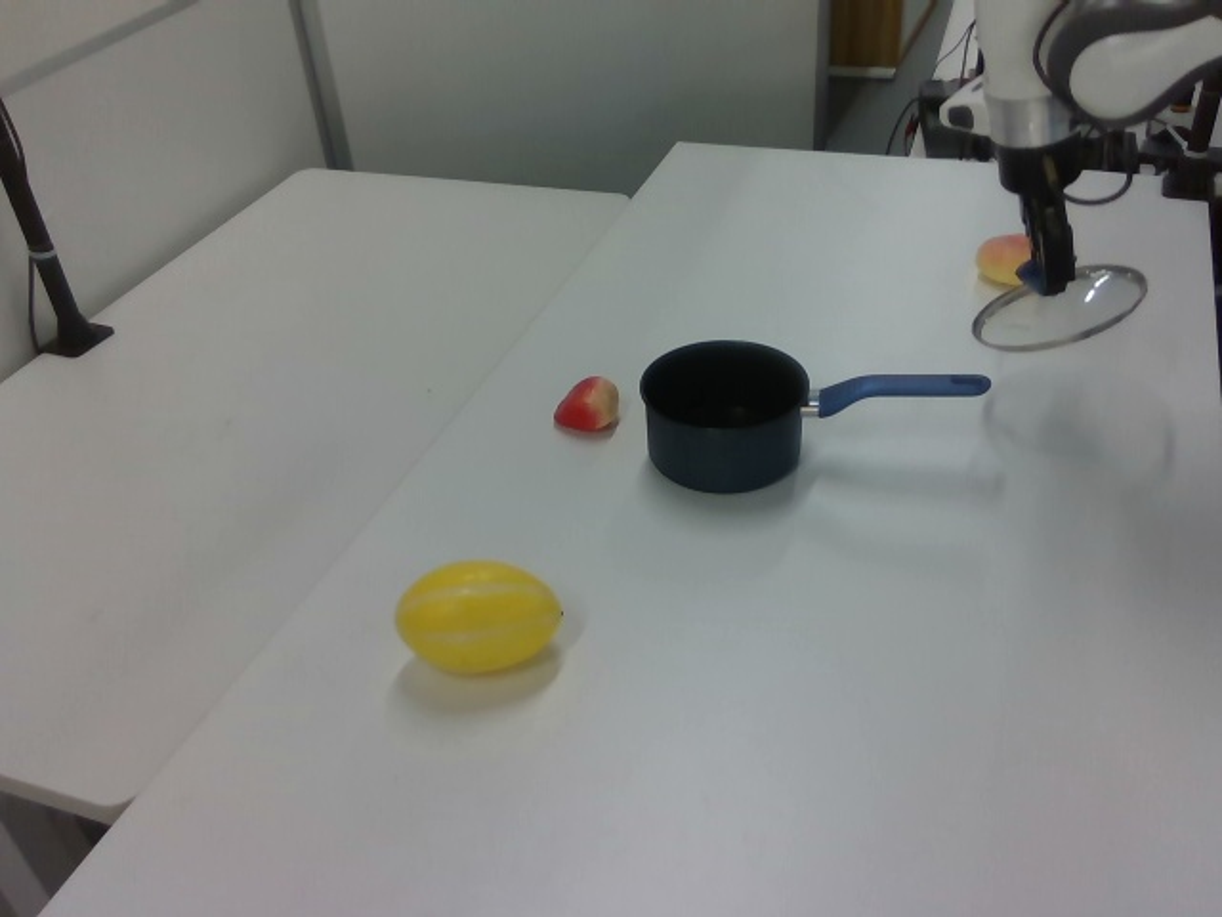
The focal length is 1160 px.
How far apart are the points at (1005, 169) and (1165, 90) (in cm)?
21.2
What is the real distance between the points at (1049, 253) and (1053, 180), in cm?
6.7
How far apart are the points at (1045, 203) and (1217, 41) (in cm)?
24.8
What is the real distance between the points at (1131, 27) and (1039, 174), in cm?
20.9
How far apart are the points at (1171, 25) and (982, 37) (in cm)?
18.3
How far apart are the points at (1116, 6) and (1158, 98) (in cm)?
7.7
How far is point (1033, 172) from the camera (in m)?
1.075
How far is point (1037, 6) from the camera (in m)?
0.967
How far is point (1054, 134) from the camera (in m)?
1.041
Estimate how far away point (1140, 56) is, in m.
0.877
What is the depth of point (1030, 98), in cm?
102.2
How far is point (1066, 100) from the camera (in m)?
0.932
